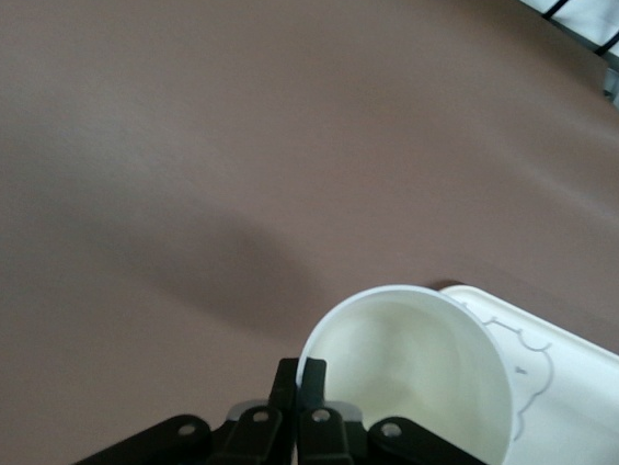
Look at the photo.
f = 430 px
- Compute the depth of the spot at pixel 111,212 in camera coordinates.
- 33.1 cm.
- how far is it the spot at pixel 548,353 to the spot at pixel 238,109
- I'd say 30.9 cm.
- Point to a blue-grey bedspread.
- I can't spot any blue-grey bedspread.
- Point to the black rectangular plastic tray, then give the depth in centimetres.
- I don't see any black rectangular plastic tray in this image.
